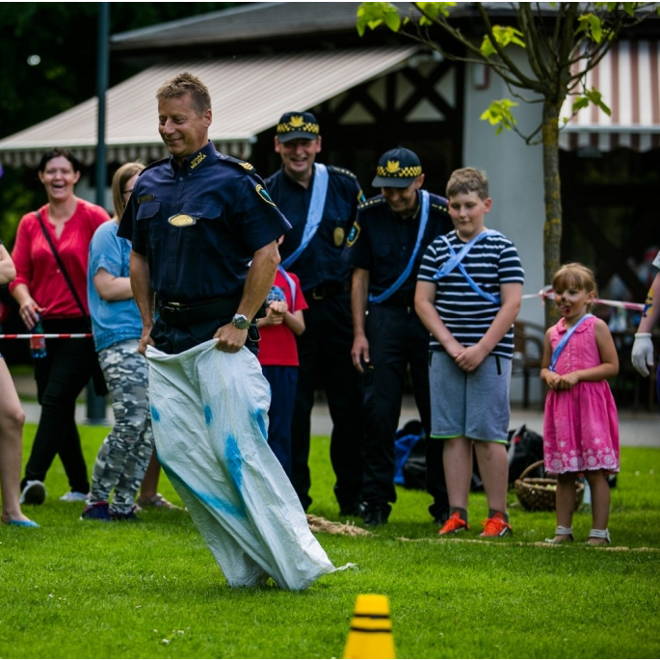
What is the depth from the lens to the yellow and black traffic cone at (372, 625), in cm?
737.7
